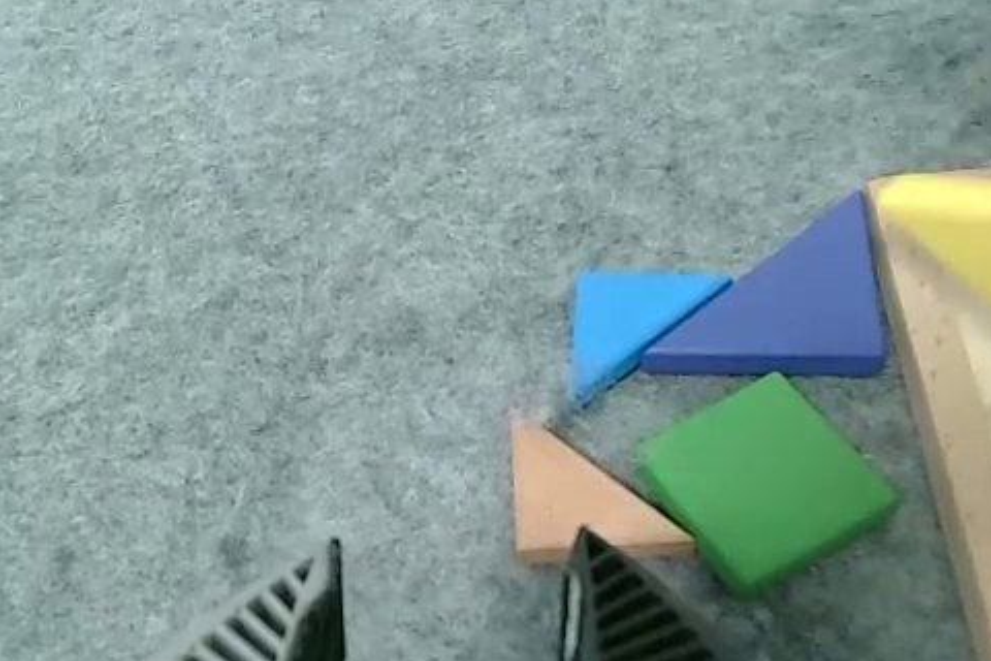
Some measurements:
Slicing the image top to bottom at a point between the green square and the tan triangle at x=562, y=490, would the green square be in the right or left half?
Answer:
right
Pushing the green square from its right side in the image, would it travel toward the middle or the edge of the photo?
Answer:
the middle
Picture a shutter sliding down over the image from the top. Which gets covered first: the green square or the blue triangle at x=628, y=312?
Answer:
the blue triangle
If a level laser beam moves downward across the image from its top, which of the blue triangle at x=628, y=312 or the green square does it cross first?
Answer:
the blue triangle
